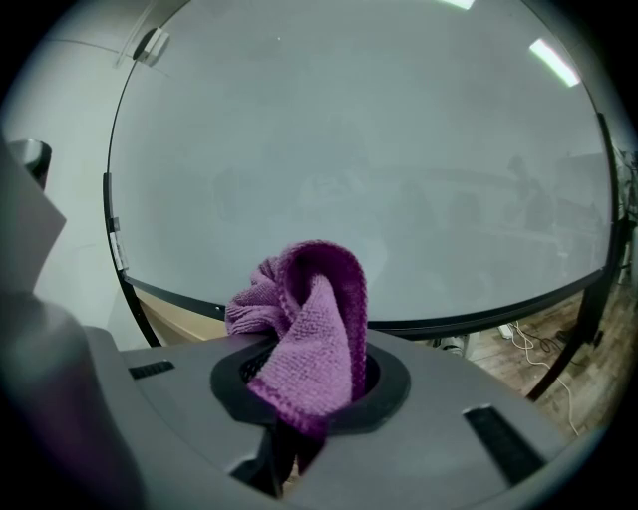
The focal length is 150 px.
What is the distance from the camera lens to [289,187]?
32.0 centimetres

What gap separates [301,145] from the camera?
11.68 inches

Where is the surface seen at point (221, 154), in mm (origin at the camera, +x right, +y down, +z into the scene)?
(-274, -272, 343)

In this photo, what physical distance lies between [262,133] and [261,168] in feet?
0.32

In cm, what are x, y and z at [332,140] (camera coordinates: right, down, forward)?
(3.1, -23.6, 28.3)

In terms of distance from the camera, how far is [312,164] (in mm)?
300

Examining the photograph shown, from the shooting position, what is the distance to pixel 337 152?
0.940ft

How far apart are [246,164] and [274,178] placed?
3.79 inches

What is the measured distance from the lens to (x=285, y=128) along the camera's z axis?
29.8cm

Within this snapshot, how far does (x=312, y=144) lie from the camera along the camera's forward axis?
292mm

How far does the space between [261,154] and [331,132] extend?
173 mm

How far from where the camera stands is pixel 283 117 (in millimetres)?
296

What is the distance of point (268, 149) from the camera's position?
313mm

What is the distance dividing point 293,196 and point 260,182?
0.310 feet
